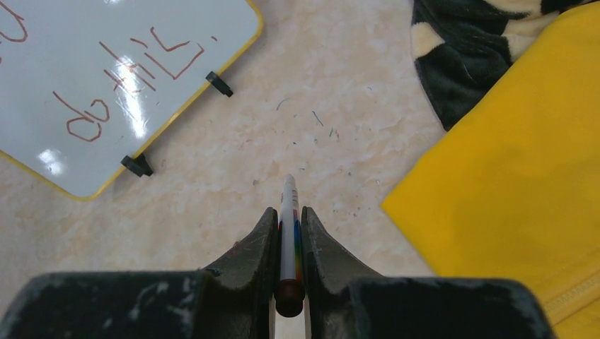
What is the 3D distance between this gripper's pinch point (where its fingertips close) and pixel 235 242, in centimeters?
21.0

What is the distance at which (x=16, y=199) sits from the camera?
52.4 centimetres

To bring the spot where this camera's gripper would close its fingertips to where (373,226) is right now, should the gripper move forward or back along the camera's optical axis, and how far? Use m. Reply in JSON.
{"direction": "forward", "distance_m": 0.143}

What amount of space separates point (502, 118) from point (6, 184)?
76.1cm

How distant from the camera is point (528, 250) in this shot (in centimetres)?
20.6

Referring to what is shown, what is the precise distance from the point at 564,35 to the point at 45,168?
1.820 feet

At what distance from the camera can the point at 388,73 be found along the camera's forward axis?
0.336 metres

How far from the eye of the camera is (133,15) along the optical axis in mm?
348

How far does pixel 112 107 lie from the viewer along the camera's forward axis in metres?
0.376

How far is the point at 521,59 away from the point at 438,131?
0.086 metres

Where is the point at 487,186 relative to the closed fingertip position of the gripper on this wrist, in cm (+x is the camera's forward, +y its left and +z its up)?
(8.1, -14.6, 0.9)

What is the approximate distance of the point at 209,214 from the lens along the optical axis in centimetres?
36.7

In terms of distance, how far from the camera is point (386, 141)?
0.313 metres

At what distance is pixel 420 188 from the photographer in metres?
0.256

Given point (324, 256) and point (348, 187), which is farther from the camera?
point (348, 187)

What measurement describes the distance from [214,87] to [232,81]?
0.029m

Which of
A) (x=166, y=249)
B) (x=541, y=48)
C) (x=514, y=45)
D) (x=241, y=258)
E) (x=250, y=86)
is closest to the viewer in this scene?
(x=241, y=258)

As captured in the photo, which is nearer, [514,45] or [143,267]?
[514,45]

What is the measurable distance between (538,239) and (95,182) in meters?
0.477

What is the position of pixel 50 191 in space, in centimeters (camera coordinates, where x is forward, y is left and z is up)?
(49.6, 41.0, -3.2)

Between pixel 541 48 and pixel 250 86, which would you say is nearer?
pixel 541 48

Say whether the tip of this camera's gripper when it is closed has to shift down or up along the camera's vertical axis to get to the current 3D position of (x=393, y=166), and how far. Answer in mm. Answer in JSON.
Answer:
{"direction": "up", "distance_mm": 26}

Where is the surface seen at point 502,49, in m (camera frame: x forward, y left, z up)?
(0.274, -0.183, 0.110)

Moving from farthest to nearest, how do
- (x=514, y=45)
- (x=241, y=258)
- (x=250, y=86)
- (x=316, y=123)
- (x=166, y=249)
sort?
(x=250, y=86) > (x=166, y=249) > (x=316, y=123) > (x=514, y=45) > (x=241, y=258)

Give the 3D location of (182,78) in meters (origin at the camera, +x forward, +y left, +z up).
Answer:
(0.385, 0.148, 0.117)

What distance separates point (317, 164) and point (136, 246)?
25.9cm

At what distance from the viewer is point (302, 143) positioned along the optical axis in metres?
0.349
